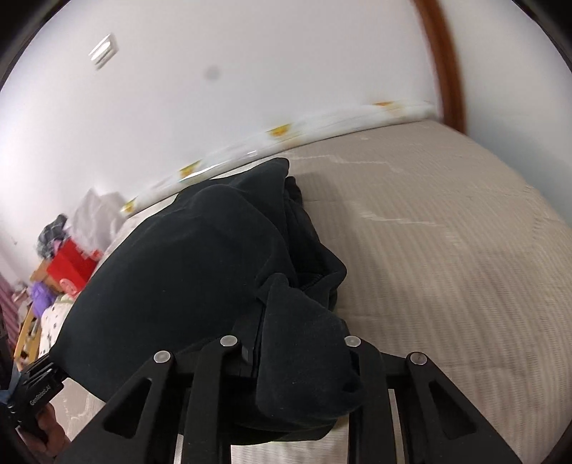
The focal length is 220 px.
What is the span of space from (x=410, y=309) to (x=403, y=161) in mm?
249

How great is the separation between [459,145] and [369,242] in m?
0.305

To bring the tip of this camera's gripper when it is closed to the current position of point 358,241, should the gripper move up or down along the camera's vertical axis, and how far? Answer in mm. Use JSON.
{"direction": "up", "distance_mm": 36}

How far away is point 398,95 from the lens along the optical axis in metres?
0.388

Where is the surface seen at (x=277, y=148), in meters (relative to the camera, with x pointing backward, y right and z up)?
(-0.443, -0.027, 0.198)

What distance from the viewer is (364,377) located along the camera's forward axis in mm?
58

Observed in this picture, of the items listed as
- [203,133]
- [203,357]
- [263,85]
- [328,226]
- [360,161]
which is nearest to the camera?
[203,357]

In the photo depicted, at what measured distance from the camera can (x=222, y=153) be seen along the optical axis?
48.7 cm

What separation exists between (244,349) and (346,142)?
0.430m

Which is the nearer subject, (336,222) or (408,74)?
(336,222)

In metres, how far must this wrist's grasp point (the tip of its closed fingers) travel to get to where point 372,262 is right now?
0.103

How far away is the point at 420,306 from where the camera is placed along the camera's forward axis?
154 millimetres

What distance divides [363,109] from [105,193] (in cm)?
80.0

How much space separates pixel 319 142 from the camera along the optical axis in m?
0.441

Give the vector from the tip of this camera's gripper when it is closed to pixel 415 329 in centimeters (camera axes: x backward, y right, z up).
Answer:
(-1.3, 9.5, -3.2)

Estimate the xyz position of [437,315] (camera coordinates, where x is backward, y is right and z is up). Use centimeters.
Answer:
(-14.2, 11.8, -5.9)

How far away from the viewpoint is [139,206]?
0.521m

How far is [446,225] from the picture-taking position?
0.197 meters

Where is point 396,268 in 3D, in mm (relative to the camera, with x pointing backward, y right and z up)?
(-186, 97, -25)

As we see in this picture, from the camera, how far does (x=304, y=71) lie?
36.9cm

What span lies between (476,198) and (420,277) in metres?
0.149

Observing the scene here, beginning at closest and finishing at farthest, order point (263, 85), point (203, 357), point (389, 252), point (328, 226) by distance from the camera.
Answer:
point (203, 357), point (389, 252), point (328, 226), point (263, 85)

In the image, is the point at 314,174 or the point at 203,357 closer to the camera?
the point at 203,357

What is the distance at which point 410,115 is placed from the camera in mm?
371

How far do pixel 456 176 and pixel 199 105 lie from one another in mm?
523

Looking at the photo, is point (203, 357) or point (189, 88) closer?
point (203, 357)

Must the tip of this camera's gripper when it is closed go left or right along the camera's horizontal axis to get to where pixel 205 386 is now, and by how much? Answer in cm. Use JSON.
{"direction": "left", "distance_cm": 2.6}
